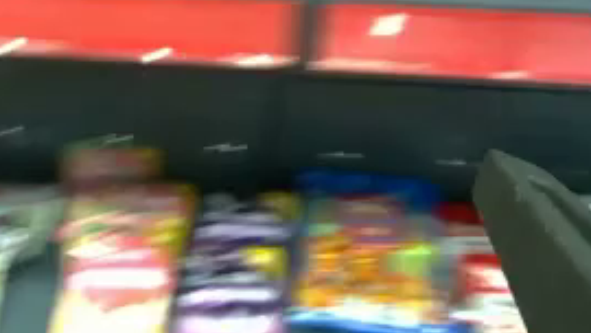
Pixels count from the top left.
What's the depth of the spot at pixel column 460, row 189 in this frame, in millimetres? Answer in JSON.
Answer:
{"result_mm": 952}
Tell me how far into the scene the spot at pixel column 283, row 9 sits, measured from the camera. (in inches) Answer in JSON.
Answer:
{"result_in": 17.4}
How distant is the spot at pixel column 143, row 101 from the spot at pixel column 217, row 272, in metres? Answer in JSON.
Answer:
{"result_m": 0.229}
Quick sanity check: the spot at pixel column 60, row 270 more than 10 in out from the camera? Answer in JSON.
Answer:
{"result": true}
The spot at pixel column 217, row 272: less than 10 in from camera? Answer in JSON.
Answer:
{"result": false}
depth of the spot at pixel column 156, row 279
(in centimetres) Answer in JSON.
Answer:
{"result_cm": 75.3}
